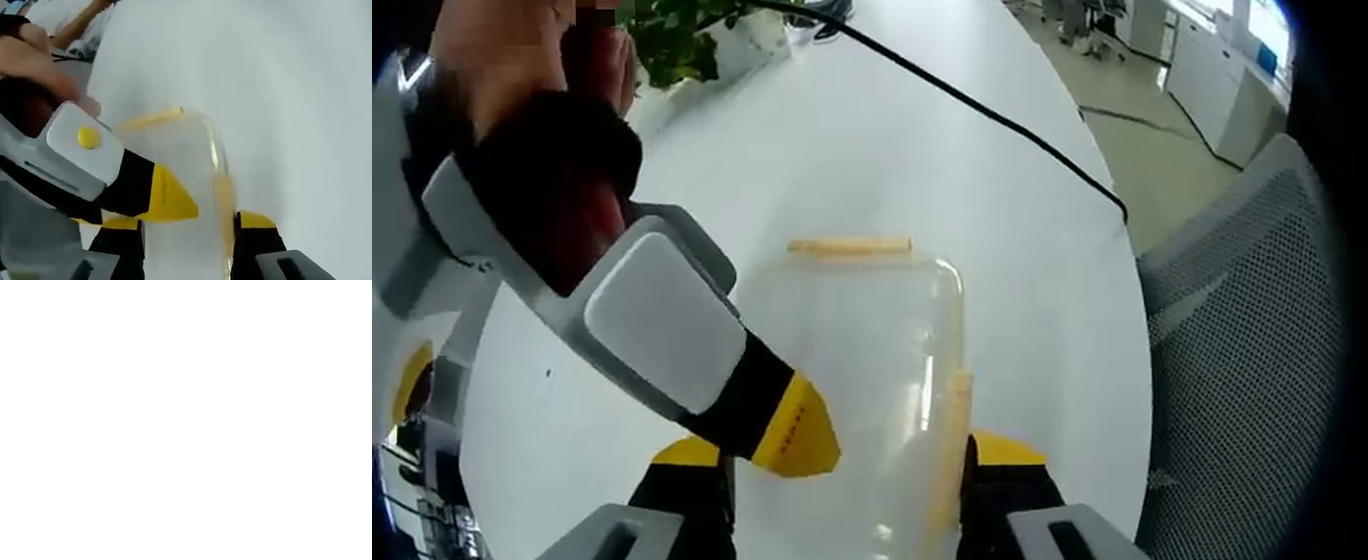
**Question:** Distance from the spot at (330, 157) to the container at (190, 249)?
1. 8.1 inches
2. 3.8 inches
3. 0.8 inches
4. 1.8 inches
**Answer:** 1

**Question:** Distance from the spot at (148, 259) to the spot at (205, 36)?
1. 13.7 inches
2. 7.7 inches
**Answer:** 1

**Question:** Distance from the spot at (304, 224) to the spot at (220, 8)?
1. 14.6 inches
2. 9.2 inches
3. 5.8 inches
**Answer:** 1

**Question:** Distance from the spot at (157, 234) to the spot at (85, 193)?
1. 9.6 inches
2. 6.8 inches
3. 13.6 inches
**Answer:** 2

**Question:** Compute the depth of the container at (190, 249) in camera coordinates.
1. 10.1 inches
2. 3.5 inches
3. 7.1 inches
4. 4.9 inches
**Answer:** 3

